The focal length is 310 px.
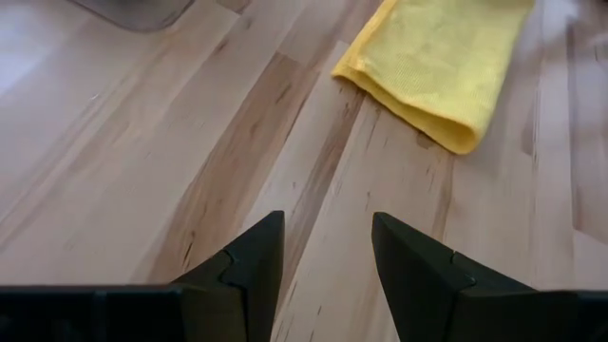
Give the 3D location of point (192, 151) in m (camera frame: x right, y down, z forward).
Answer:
(-0.081, -0.016, 0.218)

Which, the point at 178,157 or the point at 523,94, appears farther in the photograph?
the point at 523,94

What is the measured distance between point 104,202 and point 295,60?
187mm

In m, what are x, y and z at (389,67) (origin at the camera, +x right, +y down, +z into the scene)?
(0.077, -0.097, 0.282)

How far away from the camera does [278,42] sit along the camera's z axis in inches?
10.97

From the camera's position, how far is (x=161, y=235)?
19.1 cm

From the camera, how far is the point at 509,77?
0.346m

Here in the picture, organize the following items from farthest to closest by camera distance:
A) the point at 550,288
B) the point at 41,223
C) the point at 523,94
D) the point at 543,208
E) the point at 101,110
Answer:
1. the point at 523,94
2. the point at 543,208
3. the point at 550,288
4. the point at 101,110
5. the point at 41,223

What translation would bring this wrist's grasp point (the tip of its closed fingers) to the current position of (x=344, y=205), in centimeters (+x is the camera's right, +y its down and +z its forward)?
(1.9, 0.5, 12.2)

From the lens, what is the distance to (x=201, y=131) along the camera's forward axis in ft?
0.740

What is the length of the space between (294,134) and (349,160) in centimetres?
4.9

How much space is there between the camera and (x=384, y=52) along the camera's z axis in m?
0.286

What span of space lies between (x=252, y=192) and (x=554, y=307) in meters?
0.192

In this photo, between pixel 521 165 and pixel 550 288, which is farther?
pixel 521 165

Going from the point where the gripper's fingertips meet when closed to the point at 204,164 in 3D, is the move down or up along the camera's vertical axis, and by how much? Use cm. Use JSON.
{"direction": "up", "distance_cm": 2.6}

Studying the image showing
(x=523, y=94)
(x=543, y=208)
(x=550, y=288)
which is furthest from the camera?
(x=523, y=94)

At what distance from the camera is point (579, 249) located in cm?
27.3

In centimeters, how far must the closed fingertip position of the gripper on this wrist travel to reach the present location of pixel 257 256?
4.5

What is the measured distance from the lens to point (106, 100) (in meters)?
0.216

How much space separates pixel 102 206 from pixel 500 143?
339mm

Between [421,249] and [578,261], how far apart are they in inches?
11.37

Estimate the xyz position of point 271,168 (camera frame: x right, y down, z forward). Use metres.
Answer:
(-0.026, -0.004, 0.228)

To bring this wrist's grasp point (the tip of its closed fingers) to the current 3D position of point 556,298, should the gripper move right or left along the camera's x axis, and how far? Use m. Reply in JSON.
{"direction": "right", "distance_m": 0.021}

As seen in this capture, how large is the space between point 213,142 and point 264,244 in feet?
0.536

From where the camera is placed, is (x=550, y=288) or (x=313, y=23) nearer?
(x=550, y=288)

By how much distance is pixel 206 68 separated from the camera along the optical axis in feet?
0.813

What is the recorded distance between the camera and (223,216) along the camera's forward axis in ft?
0.675
